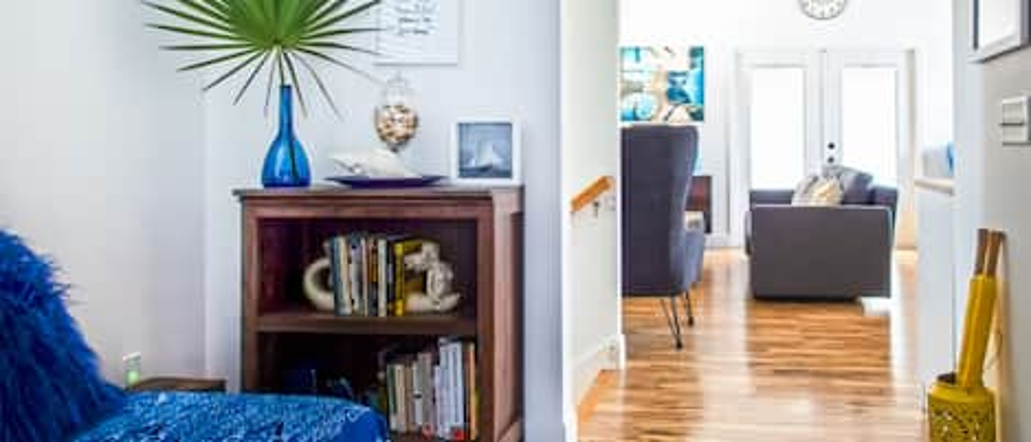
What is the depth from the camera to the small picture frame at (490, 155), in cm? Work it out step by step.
Edges: (451, 151), (521, 151)
Physical size across the view ≈ 20.1 cm
Size in pixels = 521 − 451 = 70 px
Focal length ≈ 970 px
Distance = focal length × physical size / size in pixels = 970 × 20.1 / 70 = 278.5 cm
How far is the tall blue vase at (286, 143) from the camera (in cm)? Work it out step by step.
Edges: (286, 85), (285, 187)
Physical size across the view ≈ 28.1 cm
Size in pixels = √((286 − 285)² + (187 − 85)²) = 102 px
Distance = focal length × physical size / size in pixels = 970 × 28.1 / 102 = 267.2 cm
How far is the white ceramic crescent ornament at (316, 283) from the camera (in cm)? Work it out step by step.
Edges: (321, 256), (327, 311)
Physical size across the view ≈ 15.5 cm
Size in pixels = √((327 − 321)² + (311 − 256)²) = 55 px
Distance = focal length × physical size / size in pixels = 970 × 15.5 / 55 = 273.4 cm
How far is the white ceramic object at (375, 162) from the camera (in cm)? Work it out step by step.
Edges: (331, 156), (418, 175)
Physical size across the view ≈ 24.3 cm
Size in pixels = √((418 − 331)² + (175 − 156)²) = 89 px
Distance = focal length × physical size / size in pixels = 970 × 24.3 / 89 = 264.8 cm
